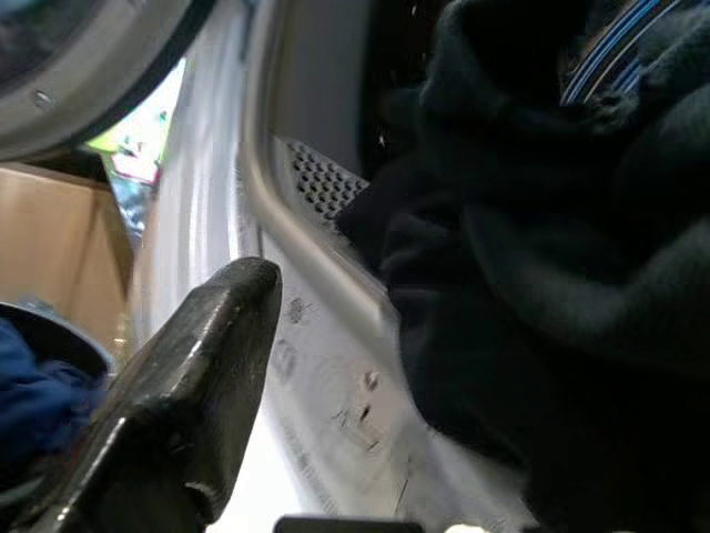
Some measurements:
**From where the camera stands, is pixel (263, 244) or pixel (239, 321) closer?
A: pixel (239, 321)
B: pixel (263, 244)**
A

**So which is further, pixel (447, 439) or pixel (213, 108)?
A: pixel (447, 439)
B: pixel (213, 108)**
B

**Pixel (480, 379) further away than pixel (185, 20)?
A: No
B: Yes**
A

